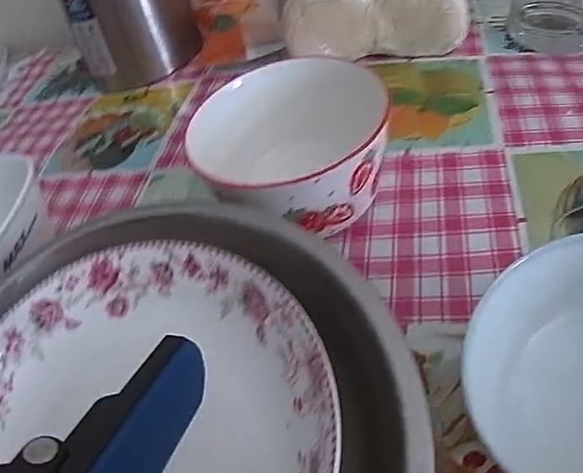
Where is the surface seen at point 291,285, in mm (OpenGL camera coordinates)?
(0, -19, -202)

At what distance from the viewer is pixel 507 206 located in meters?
0.270

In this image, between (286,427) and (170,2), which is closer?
(286,427)

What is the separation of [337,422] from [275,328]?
5.5 cm

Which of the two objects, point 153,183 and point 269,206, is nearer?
point 269,206

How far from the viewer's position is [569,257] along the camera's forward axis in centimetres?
18.2

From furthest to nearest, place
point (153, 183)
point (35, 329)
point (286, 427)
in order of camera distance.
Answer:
point (153, 183) > point (35, 329) > point (286, 427)

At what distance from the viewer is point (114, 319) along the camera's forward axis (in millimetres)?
237

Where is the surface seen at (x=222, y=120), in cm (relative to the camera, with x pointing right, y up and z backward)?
(-4.2, 6.8, -30.3)

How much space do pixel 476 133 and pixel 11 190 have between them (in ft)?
1.060

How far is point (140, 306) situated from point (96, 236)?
0.135ft

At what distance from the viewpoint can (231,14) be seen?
1.405ft

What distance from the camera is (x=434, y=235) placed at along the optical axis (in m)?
0.271

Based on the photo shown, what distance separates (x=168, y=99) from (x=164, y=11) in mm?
88

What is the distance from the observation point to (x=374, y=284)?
0.859 feet

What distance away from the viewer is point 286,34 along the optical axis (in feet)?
1.294

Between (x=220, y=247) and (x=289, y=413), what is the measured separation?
7.8 centimetres

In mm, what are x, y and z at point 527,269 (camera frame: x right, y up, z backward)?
(89, -14, -183)

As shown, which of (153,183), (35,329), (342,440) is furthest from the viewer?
(153,183)

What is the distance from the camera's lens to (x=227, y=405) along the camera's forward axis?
204 millimetres

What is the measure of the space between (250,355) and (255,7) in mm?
337

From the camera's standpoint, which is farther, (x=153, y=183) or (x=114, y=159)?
(x=114, y=159)

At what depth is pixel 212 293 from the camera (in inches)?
8.85
